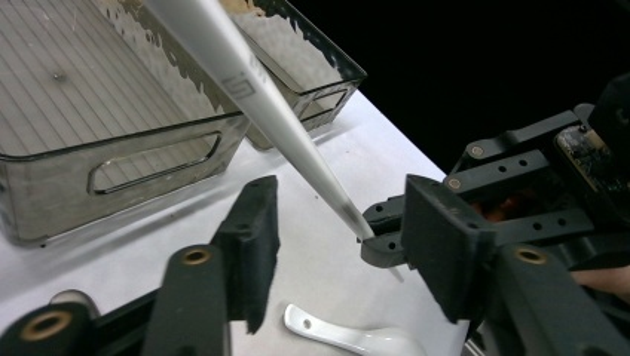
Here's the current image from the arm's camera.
The camera sees pixel 146,261 at a depth of 20.3 cm.
By my estimate, pixel 376,321 is 26.6 cm from the camera.
A string stretched from pixel 351,327 to pixel 146,261 would measure 15.7 cm.
The distance between the lens and pixel 247,137 is 32.5 cm.
The segment joining pixel 121,203 and pixel 152,246 has a length of 3.4 cm.
The estimated depth of pixel 121,203 from the camera is 20.4 cm.
Of the pair pixel 339,288 and pixel 152,246, the one farther out is pixel 339,288.
Pixel 351,327 is at a depth of 25.0 cm.
